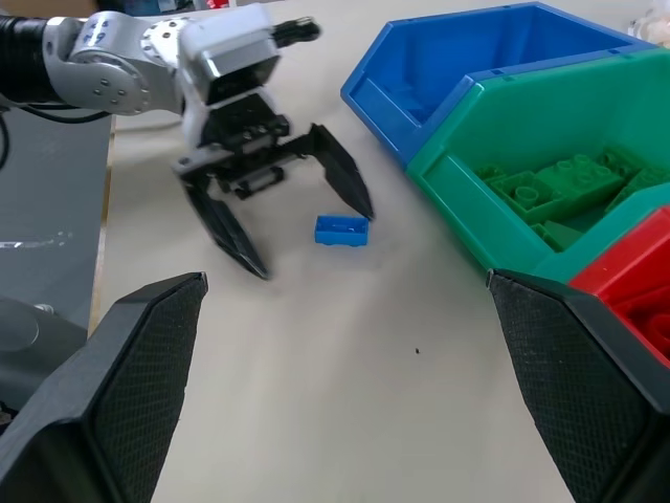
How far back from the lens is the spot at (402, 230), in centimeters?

26.8 cm

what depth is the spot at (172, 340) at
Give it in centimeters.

8.0 cm

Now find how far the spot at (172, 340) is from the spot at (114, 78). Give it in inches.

10.0 in

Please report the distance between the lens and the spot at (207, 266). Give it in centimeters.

24.7 cm

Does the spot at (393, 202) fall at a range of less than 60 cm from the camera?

yep

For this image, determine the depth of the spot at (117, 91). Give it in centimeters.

27.6 cm

